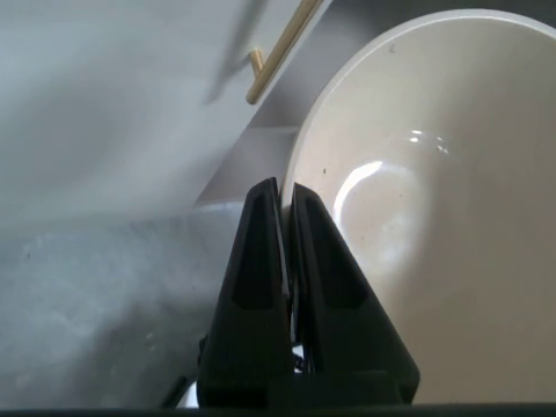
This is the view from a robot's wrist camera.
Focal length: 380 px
[request] How far is the spot at (392, 196) located from the spot at (202, 225) (cm)? No need to be exact.
[reply] 70
[request] How far is the spot at (335, 147) located from the spot at (119, 326) (cm)? No need to be exact.
[reply] 70
[request] How far is the spot at (219, 64) located from the spot at (214, 180) (cm)? No need to be exact.
[reply] 46
